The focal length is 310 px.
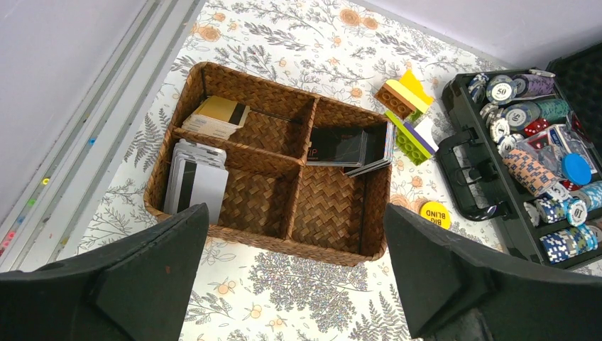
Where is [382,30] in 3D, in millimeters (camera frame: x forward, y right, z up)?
(564, 148, 265)

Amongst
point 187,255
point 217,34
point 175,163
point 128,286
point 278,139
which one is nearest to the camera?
point 128,286

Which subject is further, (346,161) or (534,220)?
(534,220)

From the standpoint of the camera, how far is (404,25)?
1.914 ft

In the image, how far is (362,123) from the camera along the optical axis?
423 mm

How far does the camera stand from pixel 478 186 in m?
0.49

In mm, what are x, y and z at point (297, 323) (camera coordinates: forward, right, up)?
(365, -7, -180)

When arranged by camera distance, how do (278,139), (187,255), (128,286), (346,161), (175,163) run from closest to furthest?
(128,286) < (187,255) < (175,163) < (346,161) < (278,139)

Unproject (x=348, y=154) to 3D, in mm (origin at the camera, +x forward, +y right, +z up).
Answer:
(405, 61, 25)

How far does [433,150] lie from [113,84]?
47.1 cm

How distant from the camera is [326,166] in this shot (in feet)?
1.45

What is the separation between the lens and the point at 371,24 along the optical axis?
56.3 cm

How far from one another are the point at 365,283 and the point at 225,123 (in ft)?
0.89

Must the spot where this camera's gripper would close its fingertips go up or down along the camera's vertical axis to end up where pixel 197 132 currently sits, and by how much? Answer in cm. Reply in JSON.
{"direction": "up", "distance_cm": 6.4}

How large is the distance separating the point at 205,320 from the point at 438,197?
1.212ft

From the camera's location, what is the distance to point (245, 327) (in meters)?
0.35

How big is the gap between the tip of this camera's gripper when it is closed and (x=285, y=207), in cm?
24.0

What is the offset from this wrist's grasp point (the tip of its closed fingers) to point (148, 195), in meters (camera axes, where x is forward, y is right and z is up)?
(0.153, -0.151, -0.003)

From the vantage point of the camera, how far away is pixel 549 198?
0.45 meters

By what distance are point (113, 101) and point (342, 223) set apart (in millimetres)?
354

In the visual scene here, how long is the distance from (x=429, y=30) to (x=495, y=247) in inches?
16.47

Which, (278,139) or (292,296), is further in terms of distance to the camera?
(278,139)

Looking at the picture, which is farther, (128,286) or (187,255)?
(187,255)

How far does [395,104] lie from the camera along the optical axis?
0.49m

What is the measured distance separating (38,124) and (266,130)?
0.27 meters

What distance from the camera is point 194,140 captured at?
343 millimetres

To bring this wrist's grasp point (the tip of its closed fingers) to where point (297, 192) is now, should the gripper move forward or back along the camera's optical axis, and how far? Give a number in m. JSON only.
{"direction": "forward", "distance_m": 0.186}
